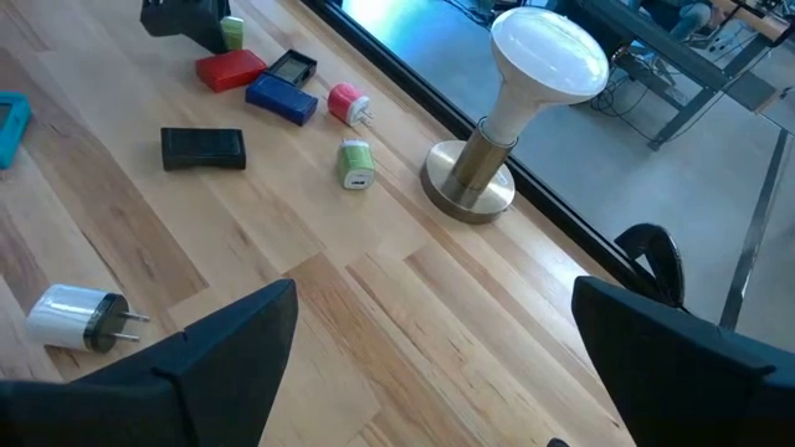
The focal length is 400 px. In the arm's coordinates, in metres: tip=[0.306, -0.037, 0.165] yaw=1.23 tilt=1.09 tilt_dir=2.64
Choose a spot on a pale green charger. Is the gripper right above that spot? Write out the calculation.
Pale green charger: at (357, 164)
Going straight down, the gripper lands at: (336, 439)
Gap right in the picture ~ -0.011 m (measured parallel to the ground, though from here the point appears right of the landing spot)
Gap up in the picture ~ 0.213 m
Picture right, in the arm's axes = (cos(yaw), sin(yaw)) = (cos(1.23), sin(1.23)) = (0.334, 0.942)
Picture up, in the arm's axes = (-sin(yaw), cos(yaw)) = (-0.942, 0.334)
Move = gap right * picture right + gap up * picture up = -0.011 * (0.334, 0.942) + 0.213 * (-0.942, 0.334) = (-0.204, 0.061) m
Target = tip + move = (0.306, -0.037) + (-0.204, 0.061) = (0.102, 0.024) m
Distance to move = sqrt((-0.204)**2 + 0.061**2) = 0.213 m
Lined up (within 0.02 m)? 0.213 >= 0.02, so no
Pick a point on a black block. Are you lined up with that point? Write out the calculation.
Black block: at (203, 148)
Going straight down, the gripper lands at: (336, 439)
Gap right in the picture ~ -0.136 m
Gap up in the picture ~ 0.198 m
Picture right, in the arm's axes = (cos(yaw), sin(yaw)) = (cos(1.23), sin(1.23)) = (0.334, 0.942)
Picture up, in the arm's axes = (-sin(yaw), cos(yaw)) = (-0.942, 0.334)
Move = gap right * picture right + gap up * picture up = -0.136 * (0.334, 0.942) + 0.198 * (-0.942, 0.334) = (-0.232, -0.062) m
Target = tip + move = (0.306, -0.037) + (-0.232, -0.062) = (0.074, -0.099) m
Distance to move = sqrt((-0.232)**2 + (-0.062)**2) = 0.240 m
Lined up (within 0.02 m)? 0.240 >= 0.02, so no
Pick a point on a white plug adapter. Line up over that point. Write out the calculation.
White plug adapter: at (76, 316)
Going straight down, the gripper lands at: (336, 439)
Gap right in the picture ~ -0.149 m
Gap up in the picture ~ 0.040 m
Picture right, in the arm's axes = (cos(yaw), sin(yaw)) = (cos(1.23), sin(1.23)) = (0.334, 0.942)
Picture up, in the arm's axes = (-sin(yaw), cos(yaw)) = (-0.942, 0.334)
Move = gap right * picture right + gap up * picture up = -0.149 * (0.334, 0.942) + 0.040 * (-0.942, 0.334) = (-0.087, -0.127) m
Target = tip + move = (0.306, -0.037) + (-0.087, -0.127) = (0.219, -0.164) m
Distance to move = sqrt((-0.087)**2 + (-0.127)**2) = 0.154 m
Lined up before the move (within 0.02 m)? 0.154 >= 0.02, so no
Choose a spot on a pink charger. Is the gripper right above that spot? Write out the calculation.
Pink charger: at (345, 104)
Going straight down, the gripper lands at: (336, 439)
Gap right in the picture ~ -0.029 m (measured parallel to the ground, though from here the point appears right of the landing spot)
Gap up in the picture ~ 0.301 m
Picture right, in the arm's axes = (cos(yaw), sin(yaw)) = (cos(1.23), sin(1.23)) = (0.334, 0.942)
Picture up, in the arm's axes = (-sin(yaw), cos(yaw)) = (-0.942, 0.334)
Move = gap right * picture right + gap up * picture up = -0.029 * (0.334, 0.942) + 0.301 * (-0.942, 0.334) = (-0.293, 0.073) m
Target = tip + move = (0.306, -0.037) + (-0.293, 0.073) = (0.013, 0.036) m
Distance to move = sqrt((-0.293)**2 + 0.073**2) = 0.302 m
Lined up (within 0.02 m)? 0.302 >= 0.02, so no
